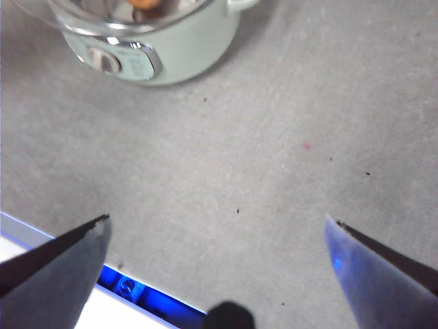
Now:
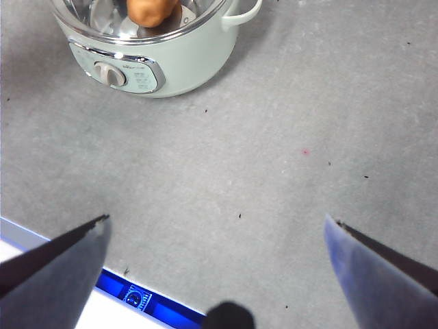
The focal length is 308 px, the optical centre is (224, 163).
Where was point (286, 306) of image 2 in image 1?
[282, 303]
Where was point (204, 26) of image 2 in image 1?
[206, 10]
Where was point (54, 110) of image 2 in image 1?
[44, 94]
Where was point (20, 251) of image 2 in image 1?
[11, 242]
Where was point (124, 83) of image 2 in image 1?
[119, 70]
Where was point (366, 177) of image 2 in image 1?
[368, 174]
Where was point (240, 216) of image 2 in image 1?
[238, 211]
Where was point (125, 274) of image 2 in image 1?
[119, 268]
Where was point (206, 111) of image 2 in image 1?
[205, 100]
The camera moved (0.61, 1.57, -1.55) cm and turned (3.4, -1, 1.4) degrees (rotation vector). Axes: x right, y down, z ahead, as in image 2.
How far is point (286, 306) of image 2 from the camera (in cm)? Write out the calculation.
Same point in image 1: (282, 303)
Lens distortion: small
Without the rotation = (282, 303) rotated by (-3.4, 1, -1.4) degrees = (293, 325)
Disparity in y = 325 - 306 = 19 px
Pixels from centre = 325 - 163 = 162 px
Depth = (focal length · move down - pixels from centre · move ahead) / disparity = (308 · 1.57 - 162 · (-1.55)) / 19 = (483.56 - (-251.1)) / 19 = 734.66 / 19 = 38.7 cm
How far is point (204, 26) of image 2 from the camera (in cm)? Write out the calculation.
Same point in image 1: (206, 10)
Lens distortion: small
Without the rotation = (206, 10) rotated by (-3.4, 1, -1.4) degrees = (208, 33)
Disparity in y = 33 - 26 = 7 px, too small to triangulate
Depth by eye ≈ 35.7 cm
